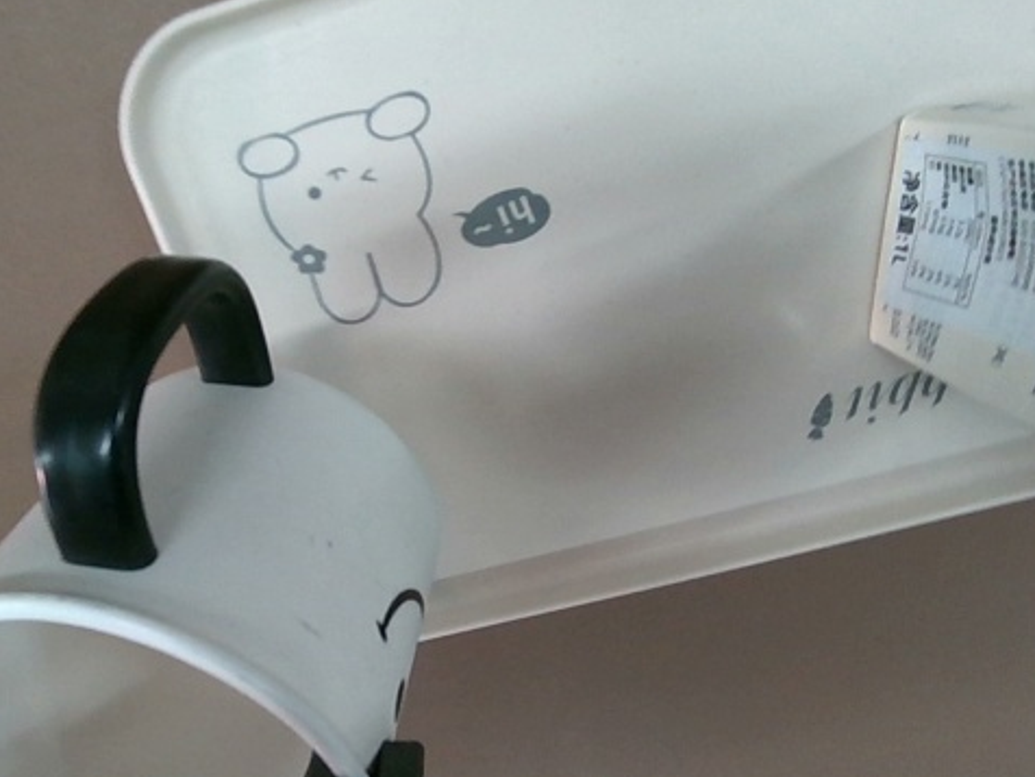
Q: Turn this picture through a full turn: is the milk carton at <1007, 277> then on the left or right of it?
A: Right.
Q: Would the rabbit drawing be left of centre in a horizontally flipped copy of this image?
A: No.
